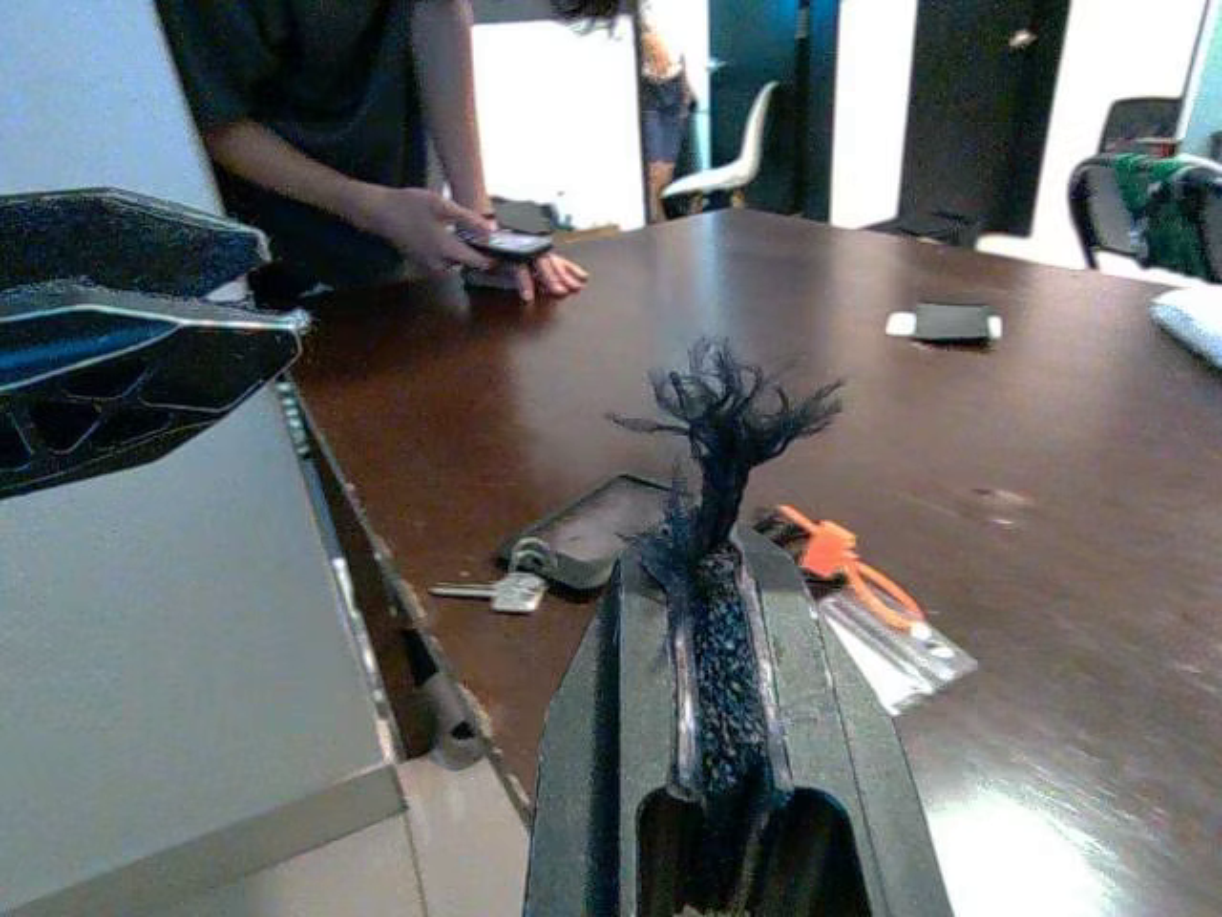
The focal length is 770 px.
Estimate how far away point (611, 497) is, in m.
0.419
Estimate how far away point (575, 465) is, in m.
0.462
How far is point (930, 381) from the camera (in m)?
0.528
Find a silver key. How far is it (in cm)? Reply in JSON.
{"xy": [516, 593], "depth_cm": 35.2}
